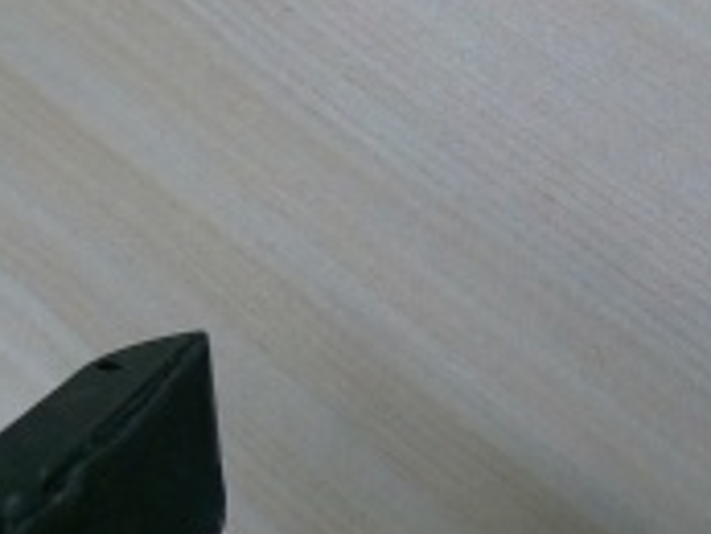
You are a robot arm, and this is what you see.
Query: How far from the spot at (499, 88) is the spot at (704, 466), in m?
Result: Around 0.078 meters, point to point.
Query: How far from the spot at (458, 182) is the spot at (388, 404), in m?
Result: Around 0.042 meters, point to point.
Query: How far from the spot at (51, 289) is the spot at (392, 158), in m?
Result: Around 0.065 meters, point to point.
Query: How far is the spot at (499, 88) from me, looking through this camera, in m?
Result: Roughly 0.166 meters.
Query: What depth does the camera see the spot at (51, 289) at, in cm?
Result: I'd say 17.1 centimeters.
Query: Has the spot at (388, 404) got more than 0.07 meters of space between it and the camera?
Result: yep
